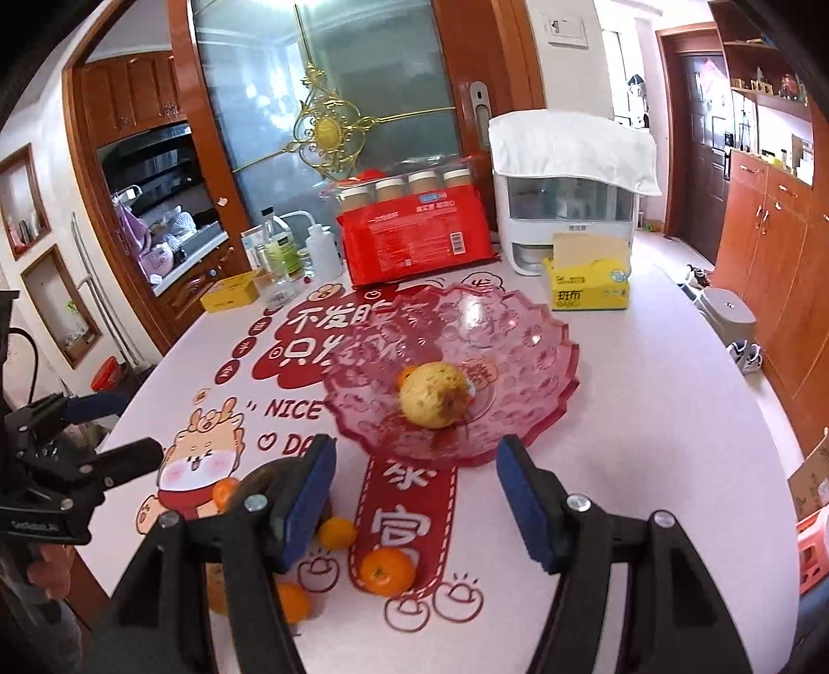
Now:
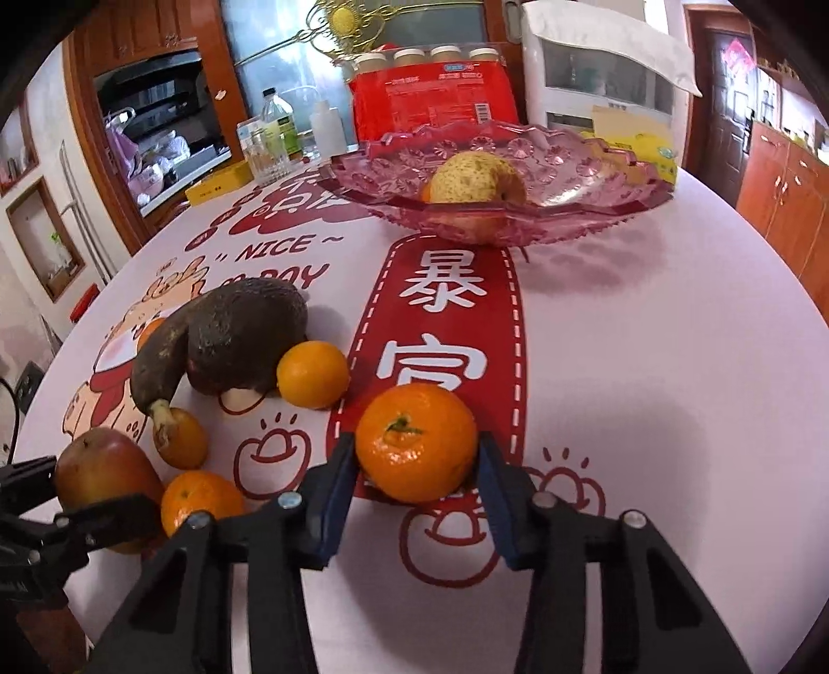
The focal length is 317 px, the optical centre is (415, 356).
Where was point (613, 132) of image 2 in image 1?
[570, 261]
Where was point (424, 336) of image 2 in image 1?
[397, 506]
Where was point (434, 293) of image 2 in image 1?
[404, 474]
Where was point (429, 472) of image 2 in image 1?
[392, 589]
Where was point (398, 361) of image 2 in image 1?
[382, 522]
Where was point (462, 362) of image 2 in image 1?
[417, 524]
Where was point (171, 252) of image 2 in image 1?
[202, 377]
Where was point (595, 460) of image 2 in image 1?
[482, 579]
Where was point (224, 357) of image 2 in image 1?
hidden
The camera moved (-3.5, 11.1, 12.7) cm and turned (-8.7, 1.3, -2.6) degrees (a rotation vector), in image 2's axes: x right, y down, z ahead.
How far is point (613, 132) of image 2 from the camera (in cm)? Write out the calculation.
Match in image 1: (570, 261)
Lens distortion: too large to triangulate
Depth by eye ≈ 29.7 cm
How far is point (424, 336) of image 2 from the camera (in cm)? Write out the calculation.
Match in image 1: (397, 506)
Lens distortion: too large to triangulate
Depth by eye ≈ 17.6 cm
